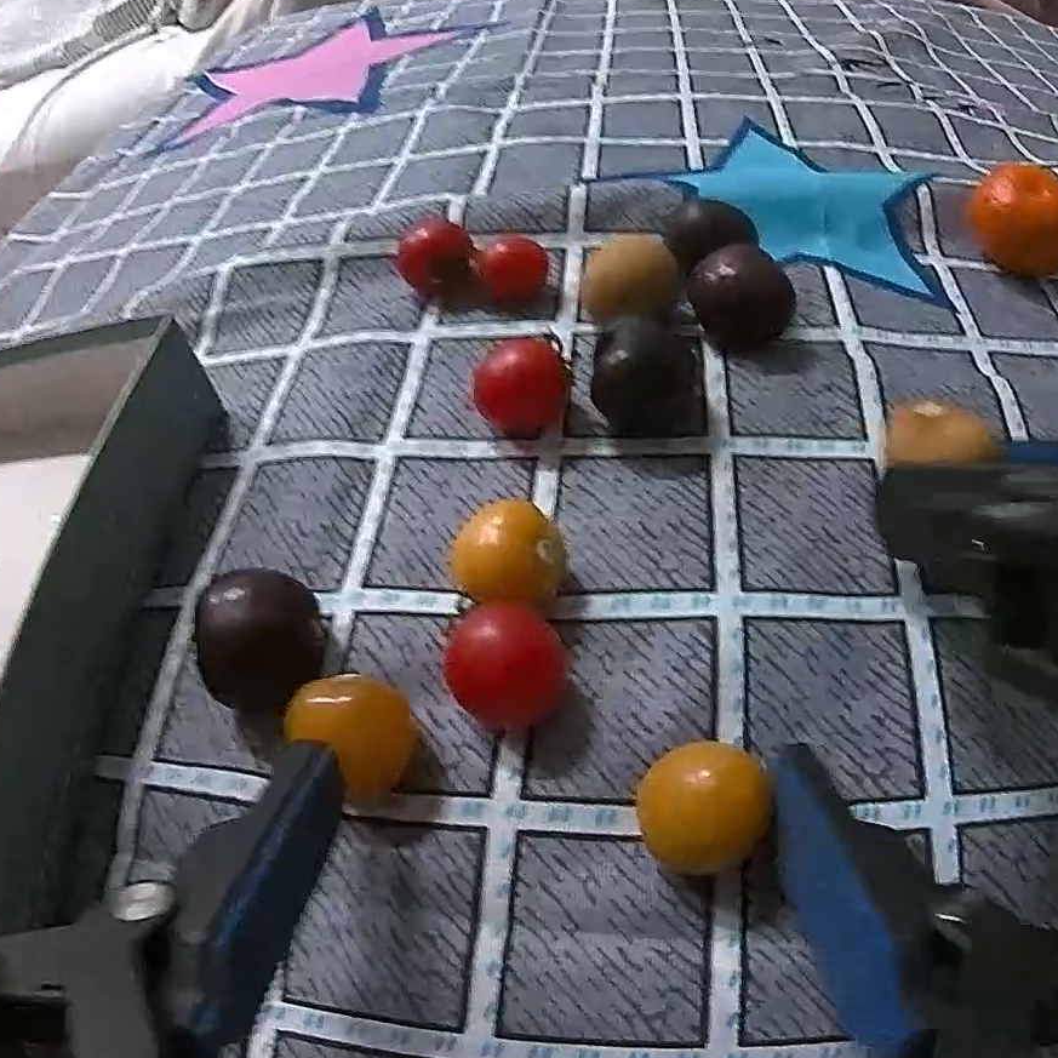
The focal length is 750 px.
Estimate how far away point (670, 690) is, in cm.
13.7
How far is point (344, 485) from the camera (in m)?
0.173
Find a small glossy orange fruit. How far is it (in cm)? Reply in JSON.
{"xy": [360, 716], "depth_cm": 12.2}
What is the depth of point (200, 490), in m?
0.179
